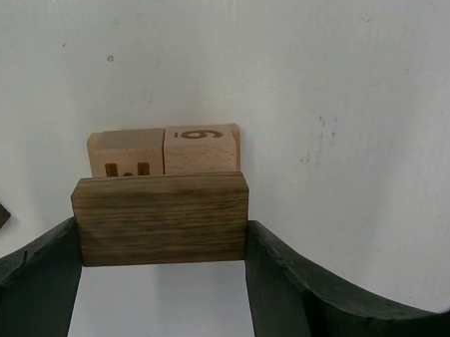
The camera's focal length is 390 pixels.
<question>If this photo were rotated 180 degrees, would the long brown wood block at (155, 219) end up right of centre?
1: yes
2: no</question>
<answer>1: yes</answer>
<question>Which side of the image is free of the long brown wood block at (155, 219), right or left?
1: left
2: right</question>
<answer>2: right</answer>
